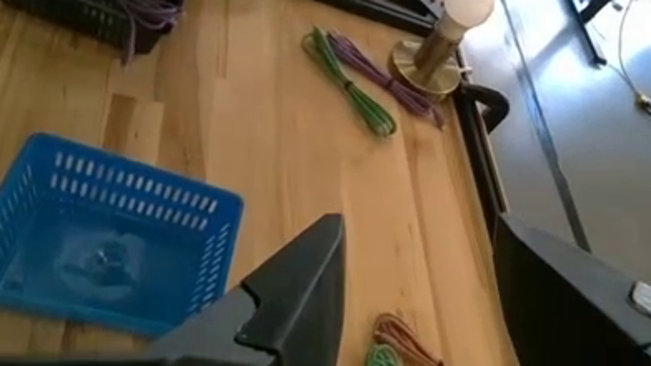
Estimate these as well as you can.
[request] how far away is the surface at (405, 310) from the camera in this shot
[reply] The camera is 0.513 m from the surface at (405, 310).
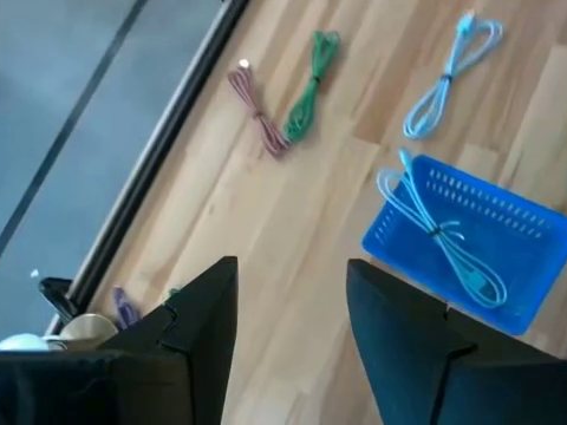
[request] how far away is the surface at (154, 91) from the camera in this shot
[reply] The camera is 1.833 m from the surface at (154, 91).
